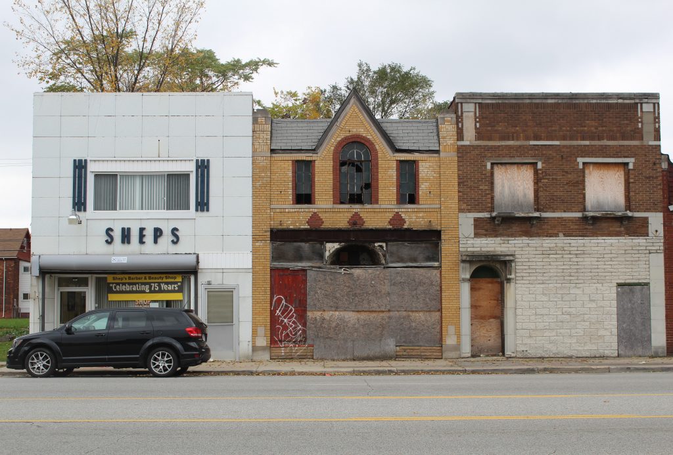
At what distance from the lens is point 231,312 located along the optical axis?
20172 millimetres

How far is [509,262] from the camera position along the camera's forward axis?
20.4 m

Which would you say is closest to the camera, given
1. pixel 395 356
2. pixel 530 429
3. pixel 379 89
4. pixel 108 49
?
pixel 530 429

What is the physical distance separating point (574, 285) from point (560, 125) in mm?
4704

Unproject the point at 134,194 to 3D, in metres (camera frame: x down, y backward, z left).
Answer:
(-0.96, -20.58, 5.90)

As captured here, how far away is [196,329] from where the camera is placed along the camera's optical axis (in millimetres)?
16250

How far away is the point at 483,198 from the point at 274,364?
25.1 feet

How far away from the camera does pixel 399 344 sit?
2025cm

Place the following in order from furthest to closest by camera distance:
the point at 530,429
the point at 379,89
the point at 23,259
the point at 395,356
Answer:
the point at 23,259 > the point at 379,89 > the point at 395,356 > the point at 530,429

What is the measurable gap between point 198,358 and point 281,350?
4.48 m

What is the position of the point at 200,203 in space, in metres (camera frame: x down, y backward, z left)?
(-0.68, -20.33, 3.91)

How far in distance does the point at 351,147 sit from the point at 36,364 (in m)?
10.3

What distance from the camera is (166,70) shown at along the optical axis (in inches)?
1348

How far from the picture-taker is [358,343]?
20.1 m

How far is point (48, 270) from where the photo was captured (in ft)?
65.3

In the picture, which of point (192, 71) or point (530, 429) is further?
point (192, 71)

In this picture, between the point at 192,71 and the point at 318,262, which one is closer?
the point at 318,262

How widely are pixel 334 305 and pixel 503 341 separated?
503cm

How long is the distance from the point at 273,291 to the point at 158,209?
13.5 ft

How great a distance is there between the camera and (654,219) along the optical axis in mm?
20734

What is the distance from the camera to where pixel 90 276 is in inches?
803

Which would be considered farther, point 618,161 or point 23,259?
point 23,259

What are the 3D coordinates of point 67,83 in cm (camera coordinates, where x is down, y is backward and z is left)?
(-706, -3459, 1320)
